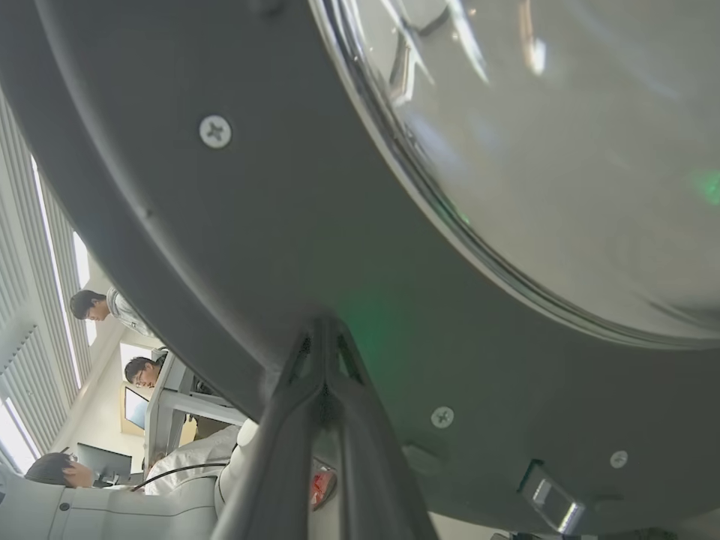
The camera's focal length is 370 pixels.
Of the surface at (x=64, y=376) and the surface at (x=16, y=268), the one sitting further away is the surface at (x=64, y=376).
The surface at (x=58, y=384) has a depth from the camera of 273 cm.
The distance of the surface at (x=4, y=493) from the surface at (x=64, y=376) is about 350 cm.
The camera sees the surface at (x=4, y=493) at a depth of 21 cm.
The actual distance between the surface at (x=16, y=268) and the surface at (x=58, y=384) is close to 114 cm.
